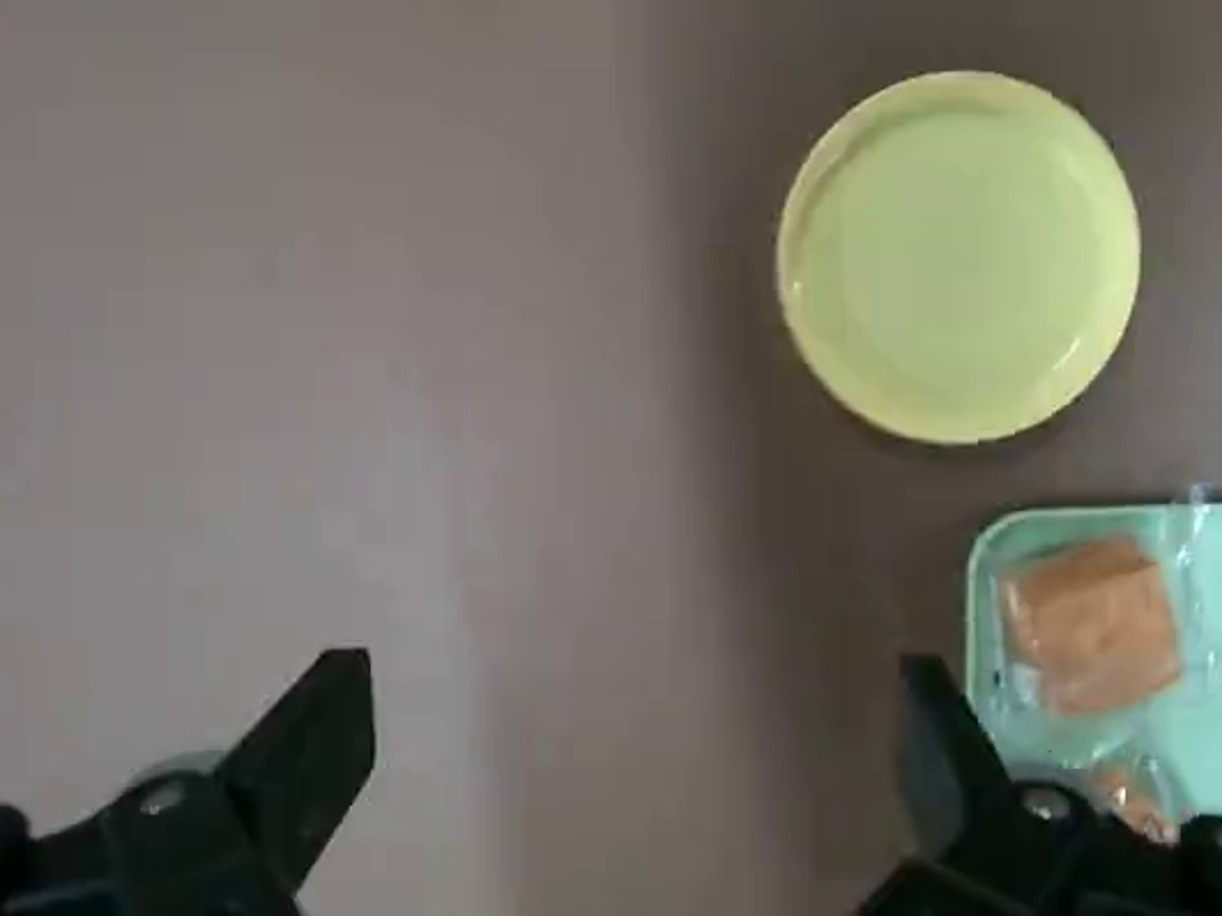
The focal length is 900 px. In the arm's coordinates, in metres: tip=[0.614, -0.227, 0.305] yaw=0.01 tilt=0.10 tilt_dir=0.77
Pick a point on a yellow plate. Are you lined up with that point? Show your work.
Yellow plate: pixel (956, 242)
Going straight down, the gripper lands at: (638, 439)
Gap right in the image: about 0.164 m
Gap up in the image: about 0.101 m
Image right, in the arm's axes = (cos(yaw), sin(yaw)) = (cos(0.01), sin(0.01)) = (1.000, 0.010)
Image up, in the arm's axes = (-sin(yaw), cos(yaw)) = (-0.010, 1.000)
Move = gap right * image right + gap up * image up = 0.164 * (1.000, 0.010) + 0.101 * (-0.010, 1.000) = (0.163, 0.103) m
New position = tip + move = (0.614, -0.227) + (0.163, 0.103) = (0.777, -0.124) m
Distance to move = sqrt(0.163^2 + 0.103^2) = 0.193 m
Lined up (within 0.02 m)? 0.193 >= 0.02, so no
